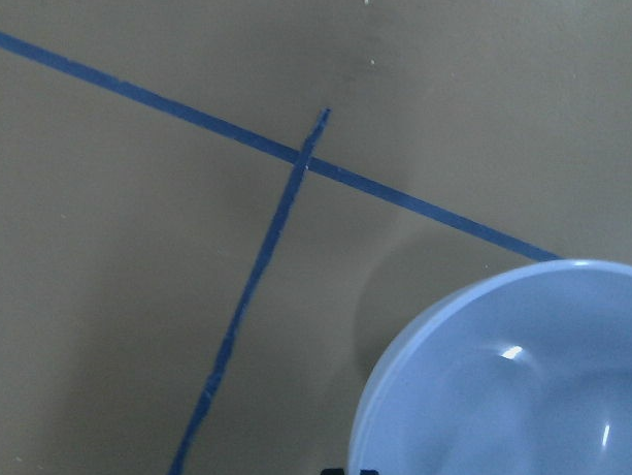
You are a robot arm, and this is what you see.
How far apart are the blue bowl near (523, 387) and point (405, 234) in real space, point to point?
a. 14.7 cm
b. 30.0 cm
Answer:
a
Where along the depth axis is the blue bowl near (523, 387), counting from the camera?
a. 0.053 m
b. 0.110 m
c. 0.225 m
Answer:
c
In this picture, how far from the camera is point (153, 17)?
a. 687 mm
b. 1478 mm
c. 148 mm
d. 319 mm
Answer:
d
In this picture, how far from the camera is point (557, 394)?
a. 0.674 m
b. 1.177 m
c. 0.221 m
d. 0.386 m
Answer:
c
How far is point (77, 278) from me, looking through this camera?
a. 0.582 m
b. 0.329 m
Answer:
b
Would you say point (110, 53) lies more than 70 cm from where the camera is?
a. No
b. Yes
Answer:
a
